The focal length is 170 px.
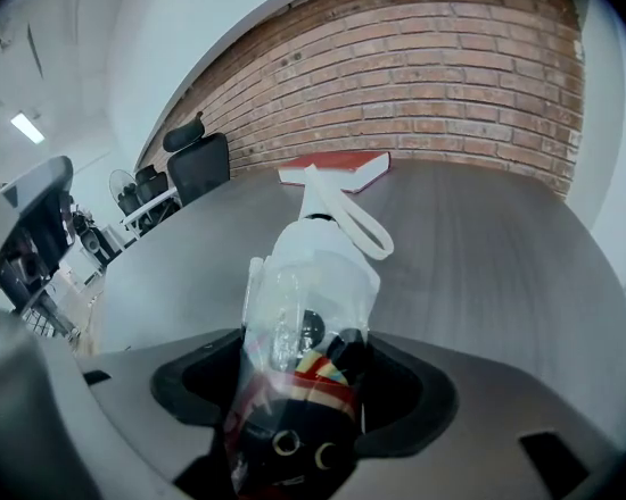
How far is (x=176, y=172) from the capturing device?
34.92 inches

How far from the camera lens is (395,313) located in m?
0.15

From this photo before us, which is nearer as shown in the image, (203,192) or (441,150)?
(441,150)

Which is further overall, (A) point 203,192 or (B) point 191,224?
(A) point 203,192

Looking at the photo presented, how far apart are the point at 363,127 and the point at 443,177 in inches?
16.71

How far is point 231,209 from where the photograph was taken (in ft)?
1.44

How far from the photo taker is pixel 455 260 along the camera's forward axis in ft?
0.56

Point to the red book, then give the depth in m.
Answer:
(331, 166), 0.370 m

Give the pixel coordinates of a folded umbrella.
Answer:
[304,323]

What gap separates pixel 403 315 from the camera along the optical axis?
0.15m

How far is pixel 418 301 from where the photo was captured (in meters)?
0.15

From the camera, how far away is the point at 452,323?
0.410ft

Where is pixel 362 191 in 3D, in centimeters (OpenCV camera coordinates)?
(10.8, -12.7, 35.4)

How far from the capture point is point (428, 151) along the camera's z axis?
52.9 centimetres

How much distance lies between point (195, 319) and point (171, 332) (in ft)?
0.14

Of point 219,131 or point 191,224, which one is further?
point 219,131

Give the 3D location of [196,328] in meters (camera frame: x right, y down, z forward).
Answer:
(-0.143, 0.099, 0.174)

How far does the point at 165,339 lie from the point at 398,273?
0.990 feet

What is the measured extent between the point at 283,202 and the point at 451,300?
36.0 cm
